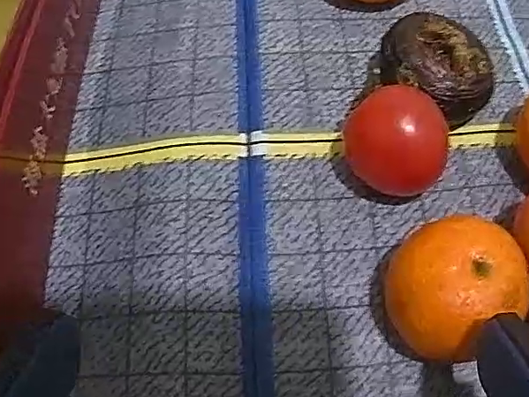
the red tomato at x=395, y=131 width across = 29 millimetres
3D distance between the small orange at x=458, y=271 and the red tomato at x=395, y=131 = 42 millimetres
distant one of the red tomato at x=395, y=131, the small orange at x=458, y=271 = the red tomato
